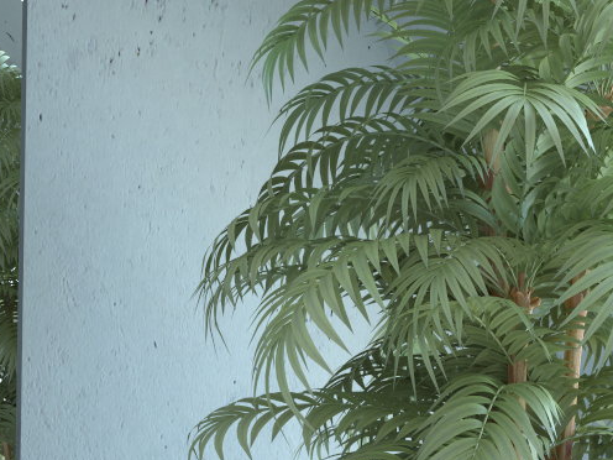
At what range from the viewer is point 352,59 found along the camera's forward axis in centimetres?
269

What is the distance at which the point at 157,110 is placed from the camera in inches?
95.1

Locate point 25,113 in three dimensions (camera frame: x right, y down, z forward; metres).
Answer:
(-0.57, -0.23, 2.26)

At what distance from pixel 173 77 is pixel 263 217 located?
104 centimetres

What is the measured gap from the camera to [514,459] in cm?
123

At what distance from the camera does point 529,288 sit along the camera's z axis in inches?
57.1

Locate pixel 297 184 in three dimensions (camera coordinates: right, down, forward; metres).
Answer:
(-0.01, -0.07, 1.68)

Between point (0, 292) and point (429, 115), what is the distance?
1083 mm

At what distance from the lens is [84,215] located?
231 cm

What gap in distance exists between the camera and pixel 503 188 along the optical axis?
4.77 ft

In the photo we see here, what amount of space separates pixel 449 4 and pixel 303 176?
1.30m

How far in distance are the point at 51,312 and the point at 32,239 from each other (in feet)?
0.50

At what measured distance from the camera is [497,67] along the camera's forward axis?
1482 mm

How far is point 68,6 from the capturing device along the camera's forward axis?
2.32 meters

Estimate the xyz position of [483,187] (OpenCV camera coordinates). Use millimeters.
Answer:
(250, -60, 1541)

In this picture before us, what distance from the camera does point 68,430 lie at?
7.44ft

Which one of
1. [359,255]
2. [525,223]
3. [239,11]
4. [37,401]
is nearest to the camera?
[359,255]

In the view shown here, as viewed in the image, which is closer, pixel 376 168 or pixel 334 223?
pixel 334 223

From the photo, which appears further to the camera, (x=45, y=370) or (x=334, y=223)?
(x=45, y=370)

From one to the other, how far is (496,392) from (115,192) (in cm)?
124

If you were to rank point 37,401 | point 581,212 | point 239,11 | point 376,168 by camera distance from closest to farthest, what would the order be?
point 581,212 < point 376,168 < point 37,401 < point 239,11

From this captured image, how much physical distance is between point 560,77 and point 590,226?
203mm

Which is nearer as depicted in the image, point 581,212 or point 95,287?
point 581,212
